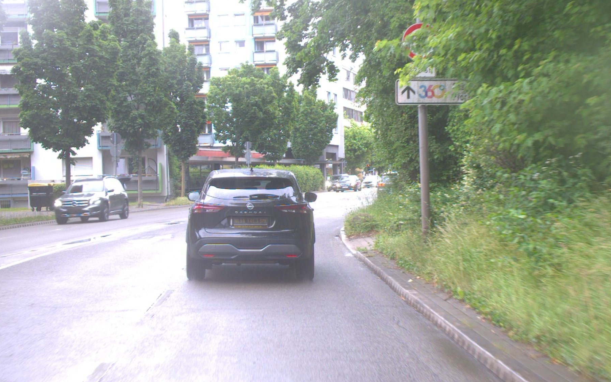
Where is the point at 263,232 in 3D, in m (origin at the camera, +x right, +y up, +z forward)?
(-0.56, -0.55, 15.46)

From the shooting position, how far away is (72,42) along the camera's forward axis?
48.0 m

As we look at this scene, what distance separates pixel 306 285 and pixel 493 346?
5.80 m

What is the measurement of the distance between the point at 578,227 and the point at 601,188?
1.95 m

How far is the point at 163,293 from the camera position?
15.6 m

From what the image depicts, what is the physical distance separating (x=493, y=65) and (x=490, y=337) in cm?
496

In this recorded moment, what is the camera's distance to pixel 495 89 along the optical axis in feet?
48.5

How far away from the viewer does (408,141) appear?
2822 centimetres

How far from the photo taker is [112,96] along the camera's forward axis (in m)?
49.6

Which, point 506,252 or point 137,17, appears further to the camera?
point 137,17

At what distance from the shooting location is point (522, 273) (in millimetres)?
11247

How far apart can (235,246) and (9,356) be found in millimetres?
5643

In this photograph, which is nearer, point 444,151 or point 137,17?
point 444,151

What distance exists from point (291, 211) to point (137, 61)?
4671 centimetres

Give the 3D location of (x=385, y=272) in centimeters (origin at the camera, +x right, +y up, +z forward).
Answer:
(124, -126, 1810)

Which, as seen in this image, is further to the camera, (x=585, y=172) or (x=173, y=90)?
(x=173, y=90)

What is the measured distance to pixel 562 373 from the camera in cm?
843

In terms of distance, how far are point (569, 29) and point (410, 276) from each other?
4873 mm

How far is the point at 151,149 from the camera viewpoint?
6186cm

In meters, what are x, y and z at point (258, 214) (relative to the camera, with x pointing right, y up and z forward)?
(-0.63, -0.32, 15.43)

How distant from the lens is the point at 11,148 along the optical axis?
2837 inches

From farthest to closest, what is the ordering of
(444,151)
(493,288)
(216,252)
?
(444,151)
(216,252)
(493,288)

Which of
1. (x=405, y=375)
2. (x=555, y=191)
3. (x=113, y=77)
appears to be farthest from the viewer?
(x=113, y=77)
